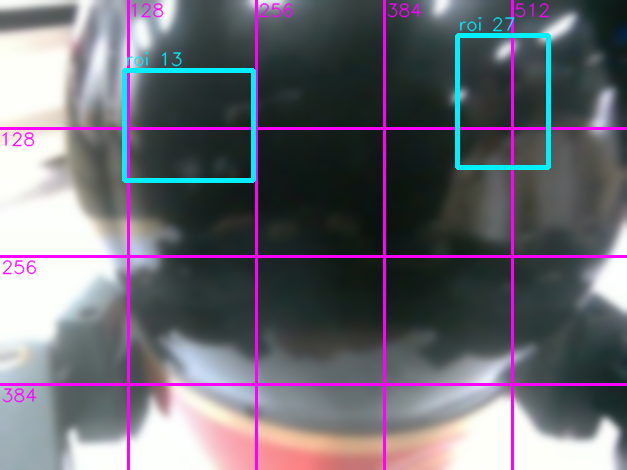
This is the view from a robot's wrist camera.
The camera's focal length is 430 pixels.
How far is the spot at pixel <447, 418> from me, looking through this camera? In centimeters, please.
6.7

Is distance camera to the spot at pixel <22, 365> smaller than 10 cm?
Yep.

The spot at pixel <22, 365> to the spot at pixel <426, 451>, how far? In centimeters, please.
6.5

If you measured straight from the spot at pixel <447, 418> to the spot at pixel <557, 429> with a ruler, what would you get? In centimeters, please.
3.0

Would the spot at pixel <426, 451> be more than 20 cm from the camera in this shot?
Nope.

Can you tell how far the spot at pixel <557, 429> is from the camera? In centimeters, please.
8.2

